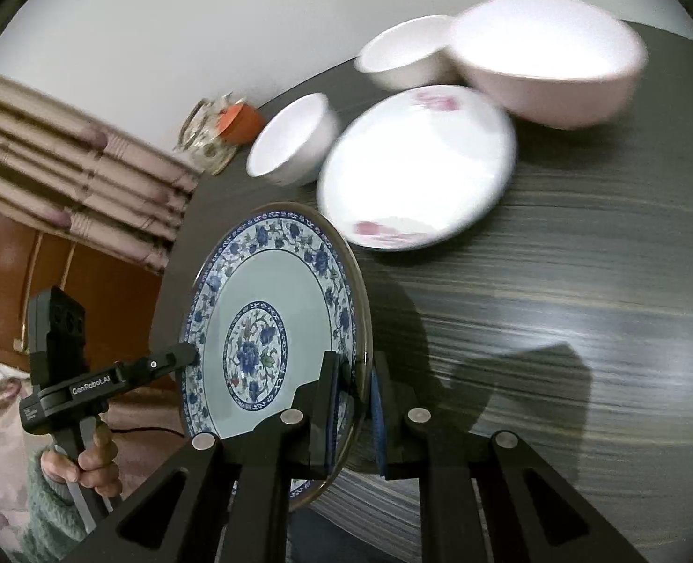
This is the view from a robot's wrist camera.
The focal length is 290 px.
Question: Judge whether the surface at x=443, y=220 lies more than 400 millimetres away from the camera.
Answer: nope

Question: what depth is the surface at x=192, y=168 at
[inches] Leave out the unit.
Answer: 35.6

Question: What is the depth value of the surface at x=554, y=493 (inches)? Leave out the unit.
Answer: 1.6

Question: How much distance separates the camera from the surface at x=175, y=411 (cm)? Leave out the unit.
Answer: 103.5

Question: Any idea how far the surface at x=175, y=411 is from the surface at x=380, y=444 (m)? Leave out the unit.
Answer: 1.349

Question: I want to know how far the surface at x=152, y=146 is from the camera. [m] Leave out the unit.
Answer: 0.764

